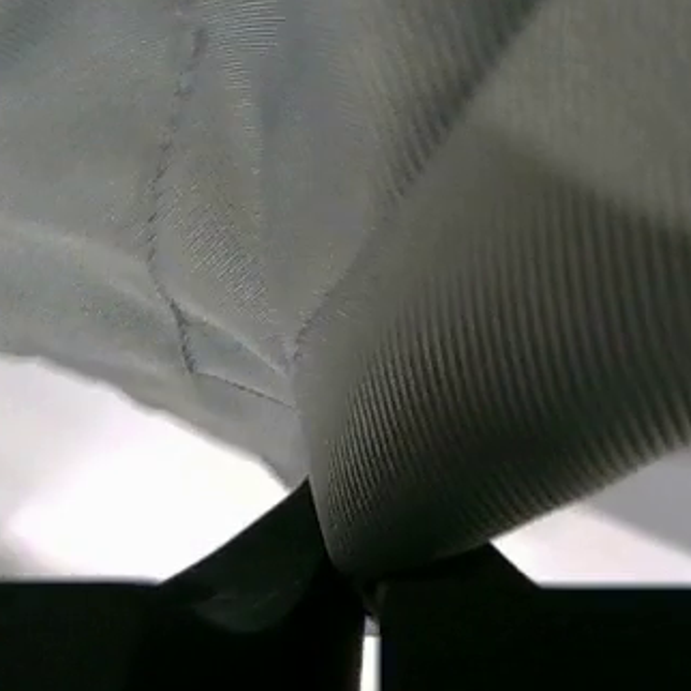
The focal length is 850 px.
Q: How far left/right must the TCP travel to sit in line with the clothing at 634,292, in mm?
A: right by 28 mm
